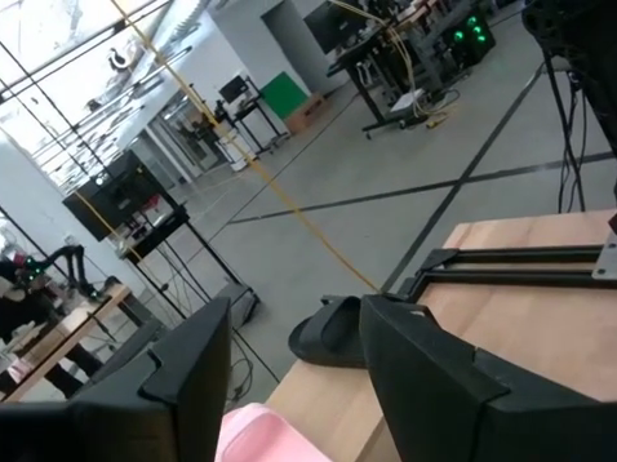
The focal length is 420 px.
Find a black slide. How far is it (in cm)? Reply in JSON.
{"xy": [323, 340], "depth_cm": 56.3}
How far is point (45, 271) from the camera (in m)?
2.97
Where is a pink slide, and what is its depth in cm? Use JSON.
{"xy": [260, 440], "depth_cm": 50.2}
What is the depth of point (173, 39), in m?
5.56
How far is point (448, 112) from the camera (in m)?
3.88
